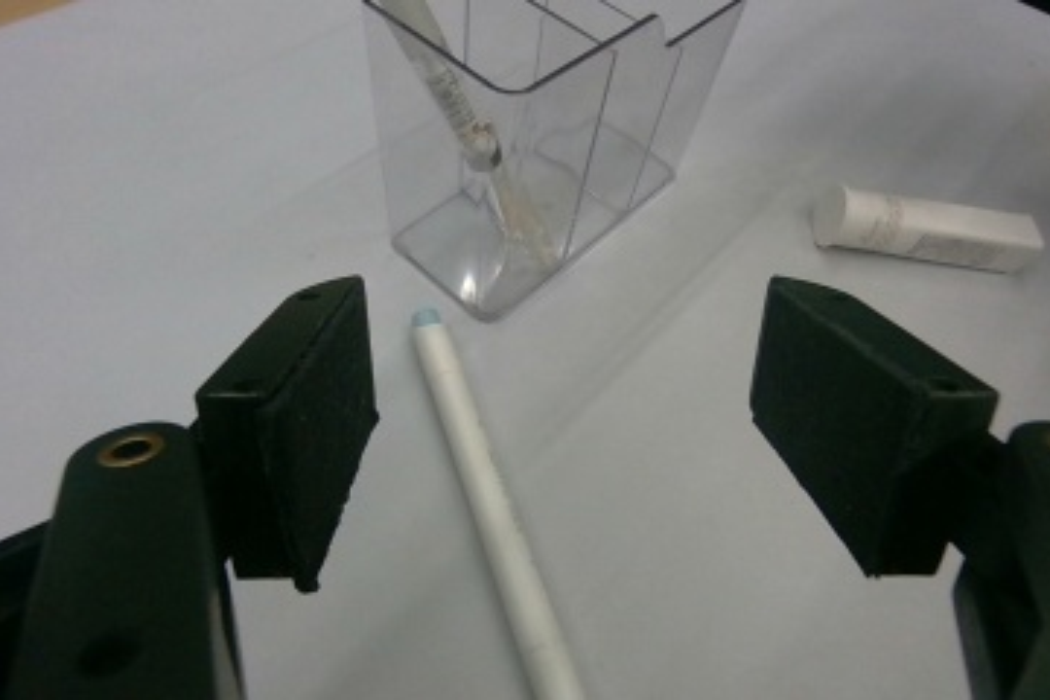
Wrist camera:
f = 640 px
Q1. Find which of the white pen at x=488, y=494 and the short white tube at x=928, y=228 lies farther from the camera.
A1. the short white tube

